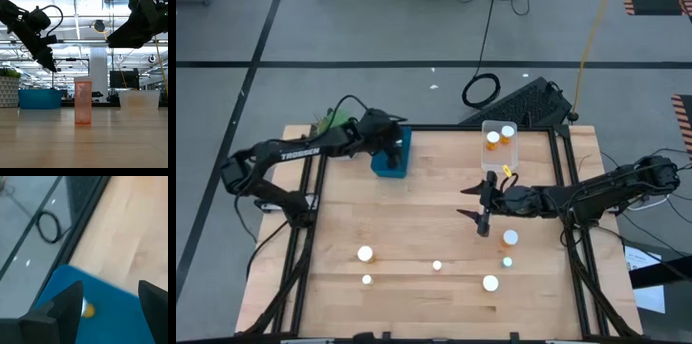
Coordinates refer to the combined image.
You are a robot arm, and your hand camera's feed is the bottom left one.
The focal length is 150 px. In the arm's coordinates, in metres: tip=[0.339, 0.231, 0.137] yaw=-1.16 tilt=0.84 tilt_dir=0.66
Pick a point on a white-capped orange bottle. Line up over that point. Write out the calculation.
White-capped orange bottle: at (87, 310)
Going straight down, the gripper lands at: (129, 313)
Error right in the picture ≈ -0.051 m
Error up in the picture ≈ 0.000 m
Picture right, in the arm's axes = (cos(yaw), sin(yaw)) = (cos(-1.16), sin(-1.16)) = (0.399, -0.917)
Picture up, in the arm's axes = (-sin(yaw), cos(yaw)) = (0.917, 0.399)
Move = error right × picture right + error up × picture up = -0.051 × (0.399, -0.917) + 0.000 × (0.917, 0.399) = (-0.020, 0.047) m
Goal = tip + move = (0.339, 0.231) + (-0.020, 0.047) = (0.319, 0.278) m
Distance to move = √((-0.020)² + 0.047²) = 0.051 m
Lined up already (within 0.02 m)? 0.051 ≥ 0.02, so no
